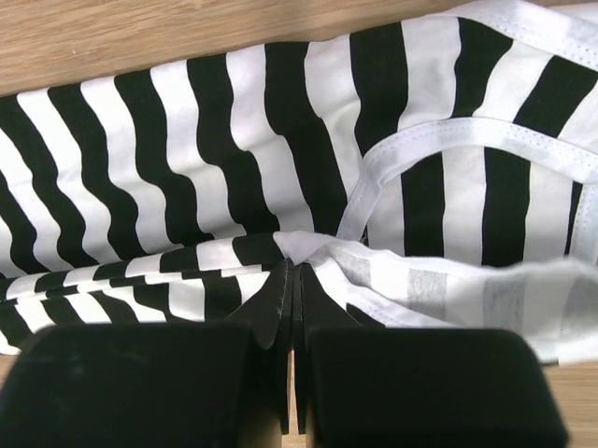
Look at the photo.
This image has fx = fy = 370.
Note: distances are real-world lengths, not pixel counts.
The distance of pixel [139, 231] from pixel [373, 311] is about 0.140 metres.
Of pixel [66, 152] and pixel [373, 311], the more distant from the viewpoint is pixel [66, 152].
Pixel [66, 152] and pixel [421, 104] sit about 0.186 metres from each other.
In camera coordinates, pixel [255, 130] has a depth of 0.171 metres.
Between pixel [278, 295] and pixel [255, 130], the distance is 0.096 metres.
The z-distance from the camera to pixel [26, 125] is 0.197 metres.
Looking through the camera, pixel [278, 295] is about 0.101 metres away.
